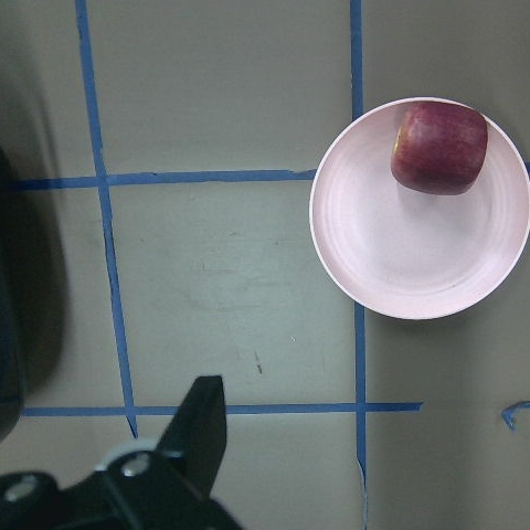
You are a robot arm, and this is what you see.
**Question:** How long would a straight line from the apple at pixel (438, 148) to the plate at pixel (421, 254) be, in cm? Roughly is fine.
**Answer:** It's about 12 cm.

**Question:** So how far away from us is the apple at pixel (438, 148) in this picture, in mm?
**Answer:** I'd estimate 394 mm.

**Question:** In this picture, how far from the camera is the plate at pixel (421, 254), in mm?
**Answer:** The depth is 489 mm.

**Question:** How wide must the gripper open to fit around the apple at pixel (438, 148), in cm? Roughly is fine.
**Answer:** 7 cm

